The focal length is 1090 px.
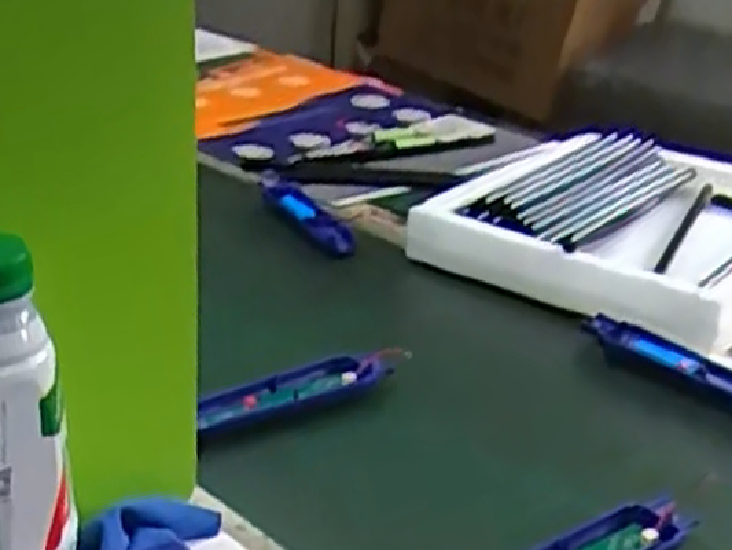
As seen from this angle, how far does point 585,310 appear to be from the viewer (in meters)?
0.955

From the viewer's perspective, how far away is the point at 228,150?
139.1 cm

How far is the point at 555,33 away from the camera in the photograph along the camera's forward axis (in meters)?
2.735

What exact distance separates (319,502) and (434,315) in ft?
1.051

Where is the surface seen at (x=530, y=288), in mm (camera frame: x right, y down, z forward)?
(145, 12, 978)

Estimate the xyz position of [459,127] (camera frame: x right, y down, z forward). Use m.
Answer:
(0.120, -0.191, 1.442)

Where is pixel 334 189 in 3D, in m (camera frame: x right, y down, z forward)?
(-0.038, -0.100, 1.286)

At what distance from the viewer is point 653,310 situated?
2.918 ft

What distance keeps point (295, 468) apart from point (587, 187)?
1.822 feet

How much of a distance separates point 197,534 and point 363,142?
0.845 meters

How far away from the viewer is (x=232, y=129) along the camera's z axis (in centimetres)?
142.0

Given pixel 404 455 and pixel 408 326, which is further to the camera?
pixel 408 326

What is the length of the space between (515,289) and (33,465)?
0.606 m

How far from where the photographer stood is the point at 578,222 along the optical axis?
1078 mm

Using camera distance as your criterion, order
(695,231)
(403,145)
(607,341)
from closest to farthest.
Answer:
(607,341)
(695,231)
(403,145)

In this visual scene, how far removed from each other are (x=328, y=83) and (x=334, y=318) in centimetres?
77.9

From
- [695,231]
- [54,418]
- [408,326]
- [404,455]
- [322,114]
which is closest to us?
[54,418]

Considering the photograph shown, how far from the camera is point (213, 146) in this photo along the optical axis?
138.2 centimetres

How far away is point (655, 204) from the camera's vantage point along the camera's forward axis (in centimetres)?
114.6

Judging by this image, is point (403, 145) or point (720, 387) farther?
point (403, 145)

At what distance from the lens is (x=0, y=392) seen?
17.45 inches

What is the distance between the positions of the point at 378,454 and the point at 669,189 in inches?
22.23
